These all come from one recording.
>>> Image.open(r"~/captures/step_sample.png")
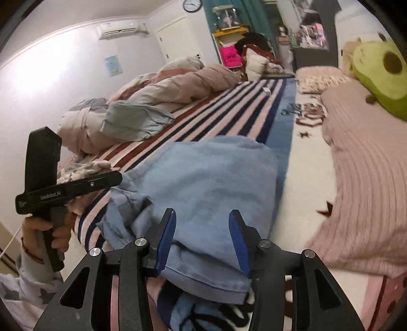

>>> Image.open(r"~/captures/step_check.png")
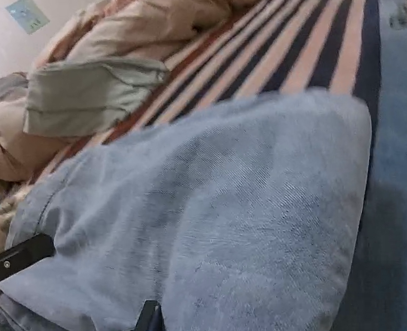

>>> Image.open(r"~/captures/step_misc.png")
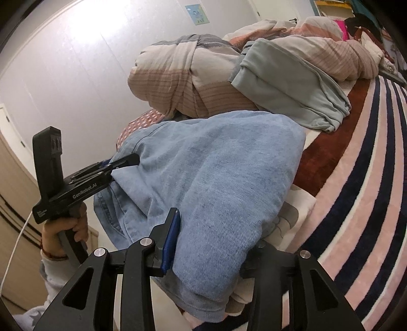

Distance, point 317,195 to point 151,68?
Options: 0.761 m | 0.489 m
0.489 m
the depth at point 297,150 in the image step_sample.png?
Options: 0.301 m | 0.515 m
0.301 m
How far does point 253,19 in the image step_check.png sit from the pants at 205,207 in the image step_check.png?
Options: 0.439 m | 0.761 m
0.761 m
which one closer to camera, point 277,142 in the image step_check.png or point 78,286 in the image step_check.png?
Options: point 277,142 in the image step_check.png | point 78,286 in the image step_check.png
point 277,142 in the image step_check.png
